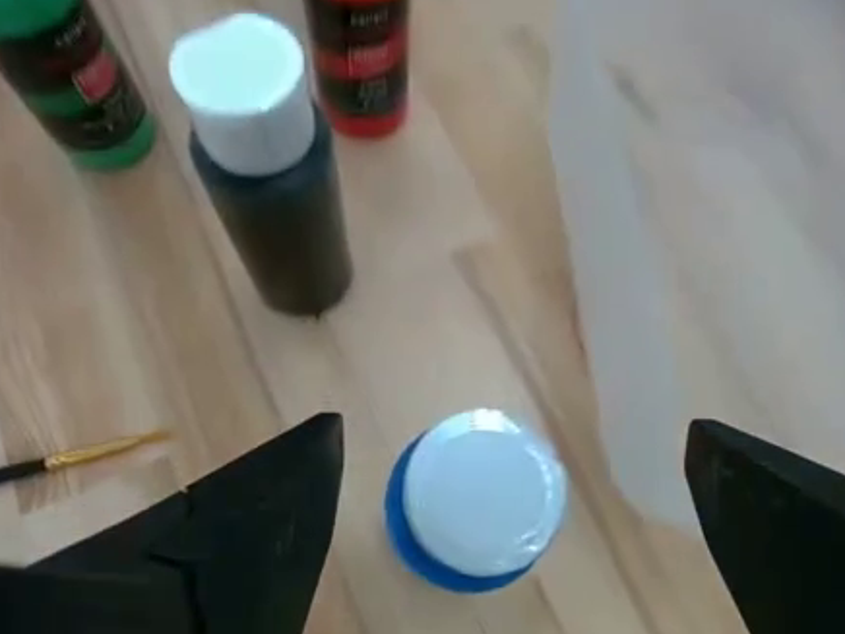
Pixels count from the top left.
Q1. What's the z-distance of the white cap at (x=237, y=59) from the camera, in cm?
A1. 12.4 centimetres

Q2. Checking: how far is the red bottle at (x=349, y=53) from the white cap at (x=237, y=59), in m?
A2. 0.084 metres

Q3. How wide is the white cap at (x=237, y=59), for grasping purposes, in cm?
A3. 2.4 centimetres

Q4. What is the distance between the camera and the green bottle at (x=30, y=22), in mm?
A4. 169 millimetres

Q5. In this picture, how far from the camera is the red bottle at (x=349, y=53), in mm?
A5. 200 millimetres

